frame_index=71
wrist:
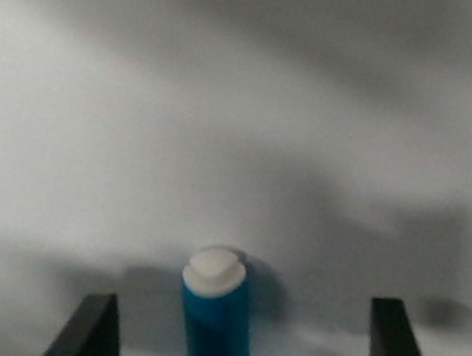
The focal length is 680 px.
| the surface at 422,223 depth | 163 mm. |
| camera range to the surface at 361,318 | 176 mm. |
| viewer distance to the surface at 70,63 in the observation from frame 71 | 160 mm. |
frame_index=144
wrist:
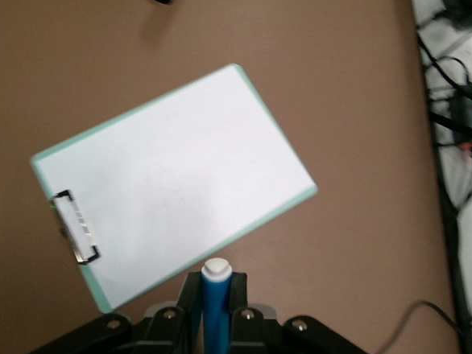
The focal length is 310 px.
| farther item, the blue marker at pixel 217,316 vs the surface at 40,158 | The surface at 40,158. |
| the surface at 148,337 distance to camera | 103 mm. |
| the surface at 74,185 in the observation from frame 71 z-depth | 173 mm. |
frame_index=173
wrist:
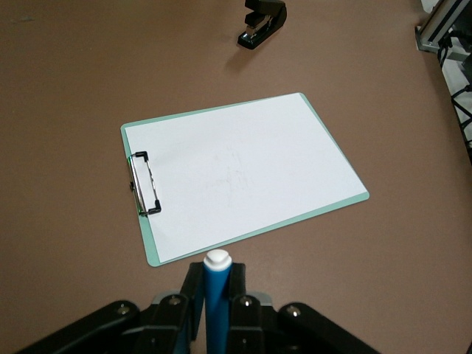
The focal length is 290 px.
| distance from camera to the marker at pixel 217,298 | 148 mm. |
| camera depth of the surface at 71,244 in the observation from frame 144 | 374 mm. |
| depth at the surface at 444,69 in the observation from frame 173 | 609 mm. |
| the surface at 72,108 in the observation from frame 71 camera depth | 164 mm. |
